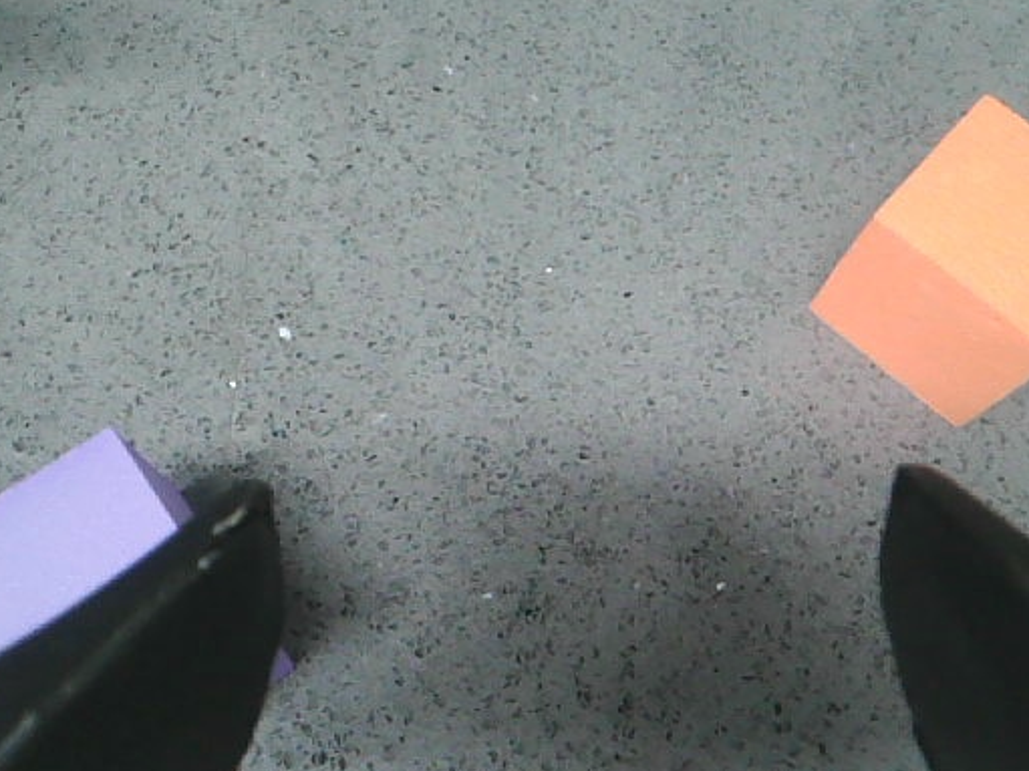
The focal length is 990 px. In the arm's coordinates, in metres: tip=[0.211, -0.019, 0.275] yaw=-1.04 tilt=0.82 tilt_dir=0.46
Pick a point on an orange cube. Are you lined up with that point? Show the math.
Orange cube: at (985, 262)
Where the gripper would land, going straight down: (560, 680)
Gap right in the image ≈ 0.114 m
Gap up in the image ≈ 0.099 m
Image right, in the arm's axes = (cos(yaw), sin(yaw)) = (cos(-1.04), sin(-1.04)) = (0.506, -0.862)
Image up, in the arm's axes = (-sin(yaw), cos(yaw)) = (0.862, 0.506)
Move = gap right × image right + gap up × image up = 0.114 × (0.506, -0.862) + 0.099 × (0.862, 0.506) = (0.143, -0.048) m
New position = tip + move = (0.211, -0.019) + (0.143, -0.048) = (0.354, -0.067) m
Length of the move = √(0.143² + (-0.048)²) = 0.151 m
Lined up (within 0.02 m)? 0.151 ≥ 0.02, so no
